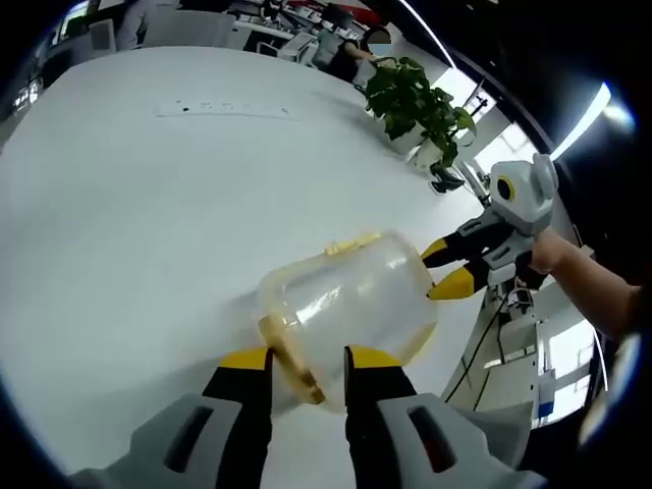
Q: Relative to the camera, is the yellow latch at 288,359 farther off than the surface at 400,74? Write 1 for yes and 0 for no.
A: 0
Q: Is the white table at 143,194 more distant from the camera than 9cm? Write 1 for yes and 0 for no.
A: 1
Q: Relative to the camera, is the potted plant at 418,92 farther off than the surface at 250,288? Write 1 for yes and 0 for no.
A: 1
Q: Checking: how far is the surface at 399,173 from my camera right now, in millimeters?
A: 513mm
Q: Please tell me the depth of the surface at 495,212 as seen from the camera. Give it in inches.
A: 8.1in
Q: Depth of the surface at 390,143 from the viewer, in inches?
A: 23.5in
